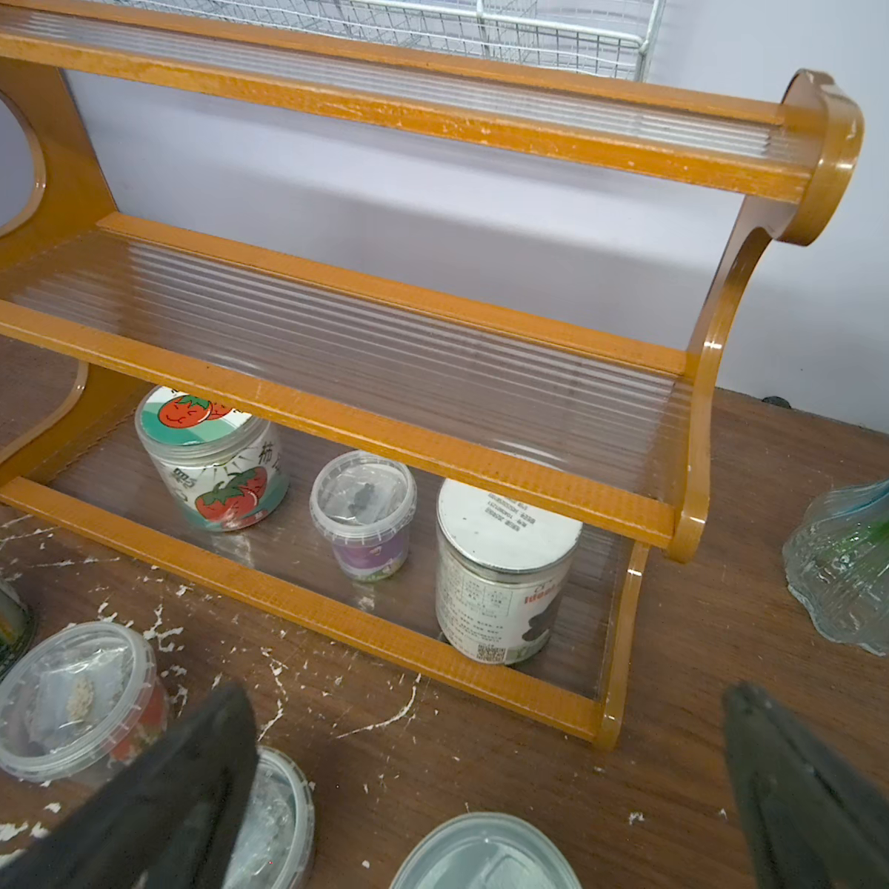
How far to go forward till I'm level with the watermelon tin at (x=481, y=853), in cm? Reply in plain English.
Along where the gripper points, the separation between its tips and the watermelon tin at (x=481, y=853) is 3.4 cm.
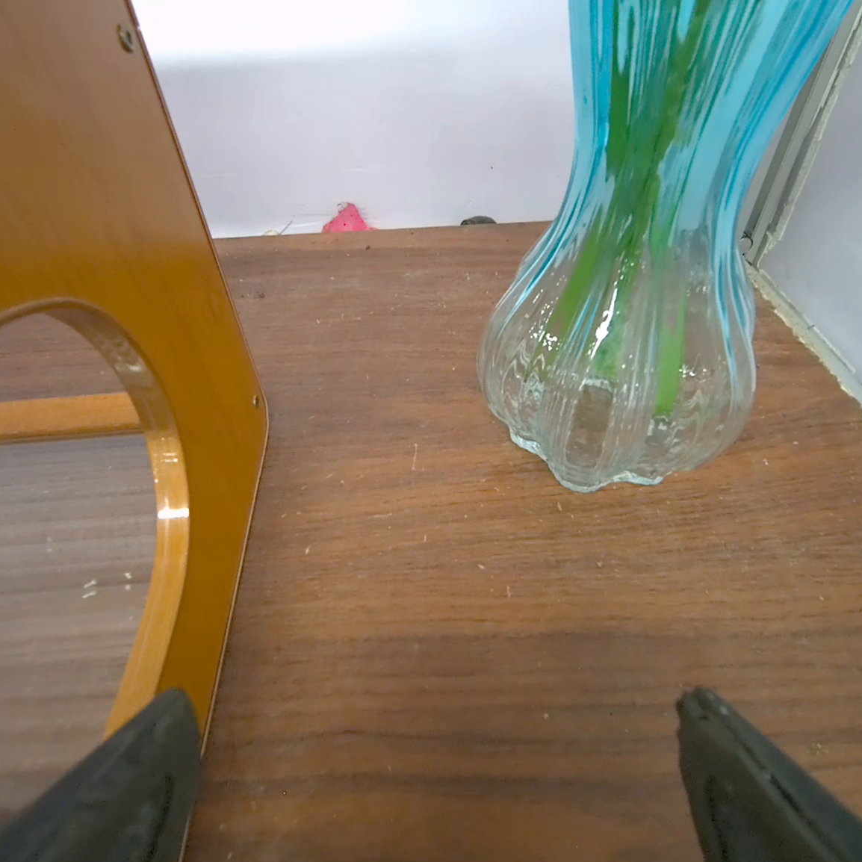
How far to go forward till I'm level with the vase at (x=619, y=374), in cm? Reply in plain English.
Along where the gripper points, the separation between its tips and the vase at (x=619, y=374) is 11.9 cm.
